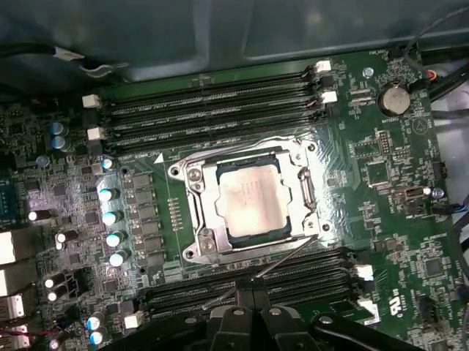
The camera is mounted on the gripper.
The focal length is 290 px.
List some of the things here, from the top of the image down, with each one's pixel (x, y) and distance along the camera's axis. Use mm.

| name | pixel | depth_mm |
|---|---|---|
| black cable | [440, 20] | 175 |
| black cable | [447, 84] | 221 |
| black memory slot | [226, 88] | 194 |
| black cable | [458, 114] | 229 |
| cylindrical capacitor | [58, 129] | 179 |
| cylindrical capacitor | [58, 142] | 179 |
| cylindrical capacitor | [108, 164] | 181 |
| cylindrical capacitor | [105, 194] | 180 |
| green motherboard | [163, 194] | 192 |
| cylindrical capacitor | [34, 215] | 173 |
| cylindrical capacitor | [110, 218] | 180 |
| cylindrical capacitor | [64, 237] | 174 |
| cylindrical capacitor | [115, 238] | 180 |
| cylindrical capacitor | [117, 259] | 180 |
| cylindrical capacitor | [55, 280] | 174 |
| cylindrical capacitor | [60, 291] | 175 |
| cylindrical capacitor | [96, 320] | 178 |
| cylindrical capacitor | [100, 335] | 178 |

